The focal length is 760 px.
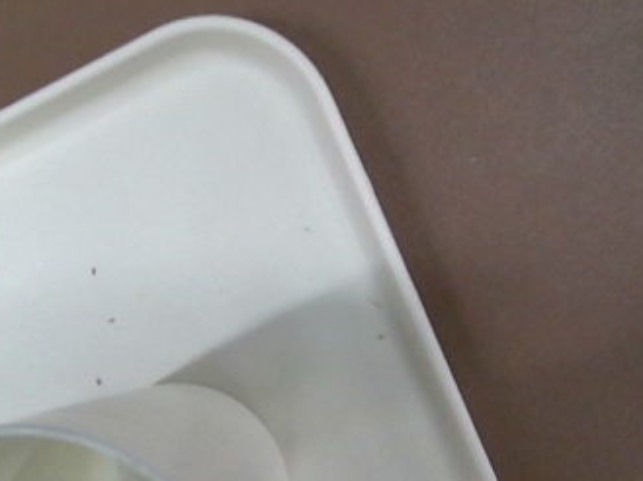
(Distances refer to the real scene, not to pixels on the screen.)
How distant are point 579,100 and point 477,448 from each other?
90 millimetres

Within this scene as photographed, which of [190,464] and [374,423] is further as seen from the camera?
[374,423]

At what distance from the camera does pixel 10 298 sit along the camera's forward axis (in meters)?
0.21

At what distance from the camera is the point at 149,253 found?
20.2cm

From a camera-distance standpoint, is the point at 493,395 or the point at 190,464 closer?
the point at 190,464

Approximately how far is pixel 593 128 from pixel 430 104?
0.04 m

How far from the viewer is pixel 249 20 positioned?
20.1cm

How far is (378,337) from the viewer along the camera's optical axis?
19.4 cm

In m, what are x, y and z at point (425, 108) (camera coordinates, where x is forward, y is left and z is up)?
(0.195, -0.026, 0.033)

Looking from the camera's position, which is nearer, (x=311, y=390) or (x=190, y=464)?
(x=190, y=464)

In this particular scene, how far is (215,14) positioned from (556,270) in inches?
4.32

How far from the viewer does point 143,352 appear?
20.4 cm

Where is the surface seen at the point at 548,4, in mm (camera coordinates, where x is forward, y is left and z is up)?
(190, -56, 58)

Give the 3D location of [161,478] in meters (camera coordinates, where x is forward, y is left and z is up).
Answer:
(0.123, 0.027, -0.039)

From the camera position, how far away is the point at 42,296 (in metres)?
0.21

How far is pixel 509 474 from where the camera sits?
194 mm

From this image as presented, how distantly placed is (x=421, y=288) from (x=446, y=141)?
0.124 ft

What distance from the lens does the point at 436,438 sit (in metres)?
0.19

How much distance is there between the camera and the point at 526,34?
0.19 meters

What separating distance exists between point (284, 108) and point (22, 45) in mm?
76

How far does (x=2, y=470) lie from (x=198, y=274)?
0.07 metres
